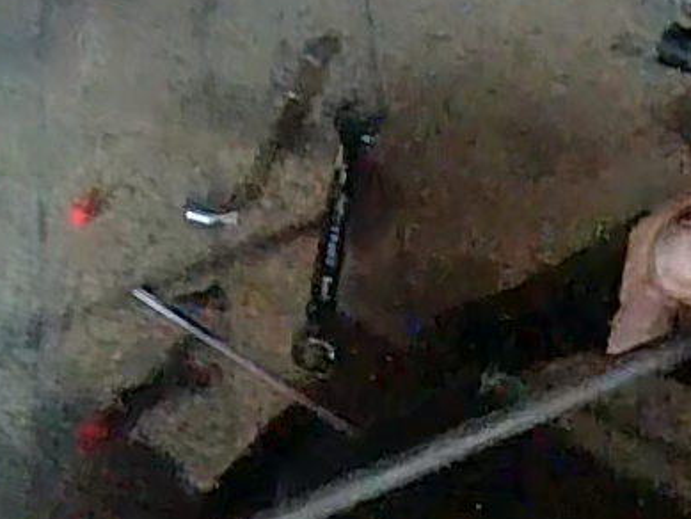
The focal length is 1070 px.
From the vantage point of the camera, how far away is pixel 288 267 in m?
0.592

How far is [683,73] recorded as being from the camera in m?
0.652

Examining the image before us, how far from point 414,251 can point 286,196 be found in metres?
0.079

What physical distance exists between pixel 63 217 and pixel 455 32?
26.3cm

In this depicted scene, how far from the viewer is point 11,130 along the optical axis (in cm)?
61.5

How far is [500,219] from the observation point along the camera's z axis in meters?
0.619

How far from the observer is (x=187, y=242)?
0.595m

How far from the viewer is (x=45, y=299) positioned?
576 millimetres

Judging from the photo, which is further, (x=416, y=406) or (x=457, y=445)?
(x=416, y=406)

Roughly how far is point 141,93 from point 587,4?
0.930ft

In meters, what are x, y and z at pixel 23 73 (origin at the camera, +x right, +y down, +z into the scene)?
(-0.191, -0.110, 0.634)

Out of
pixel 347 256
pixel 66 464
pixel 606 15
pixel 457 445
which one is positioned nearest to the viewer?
pixel 457 445

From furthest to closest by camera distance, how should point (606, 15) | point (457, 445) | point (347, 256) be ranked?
point (606, 15), point (347, 256), point (457, 445)

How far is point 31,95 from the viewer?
0.626 m

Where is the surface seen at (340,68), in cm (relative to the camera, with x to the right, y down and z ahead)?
(-0.3, -11.6, 64.9)

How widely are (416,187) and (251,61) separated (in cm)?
12.7

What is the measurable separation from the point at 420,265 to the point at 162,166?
15.7cm

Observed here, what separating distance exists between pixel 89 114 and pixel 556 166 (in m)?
0.276

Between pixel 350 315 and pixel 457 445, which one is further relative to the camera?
pixel 350 315

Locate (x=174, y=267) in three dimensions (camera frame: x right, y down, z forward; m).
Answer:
(-0.094, 0.004, 0.589)

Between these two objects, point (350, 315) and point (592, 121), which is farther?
point (592, 121)

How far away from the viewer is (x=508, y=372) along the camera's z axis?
1.859 feet

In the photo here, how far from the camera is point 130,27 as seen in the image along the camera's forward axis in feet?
2.127
